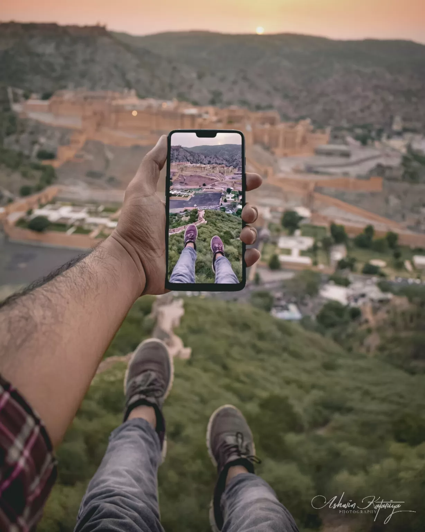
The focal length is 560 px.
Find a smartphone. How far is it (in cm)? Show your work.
Location: (205, 211)
Opposite edges: (204, 290), (205, 129)
Apparent span = √((205 - 204)² + (290 - 129)²) = 161 px
True span ≈ 15.5 cm
Distance = focal length · true span / apparent span = 560 · 15.5 / 161 = 53.9 cm
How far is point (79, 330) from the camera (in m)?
0.395
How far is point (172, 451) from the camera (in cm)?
69.4
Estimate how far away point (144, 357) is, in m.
0.722
